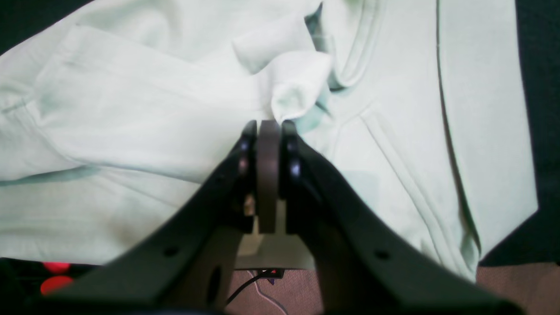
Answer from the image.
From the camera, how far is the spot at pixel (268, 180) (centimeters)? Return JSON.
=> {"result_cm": 9.1}
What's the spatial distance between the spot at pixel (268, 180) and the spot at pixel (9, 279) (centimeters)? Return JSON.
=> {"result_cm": 24.9}
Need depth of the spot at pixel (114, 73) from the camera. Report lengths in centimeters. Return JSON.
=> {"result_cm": 15.5}
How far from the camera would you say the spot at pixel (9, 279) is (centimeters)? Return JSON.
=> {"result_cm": 19.6}
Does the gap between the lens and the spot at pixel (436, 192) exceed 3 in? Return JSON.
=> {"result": true}
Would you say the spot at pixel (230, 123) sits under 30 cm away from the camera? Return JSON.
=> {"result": true}
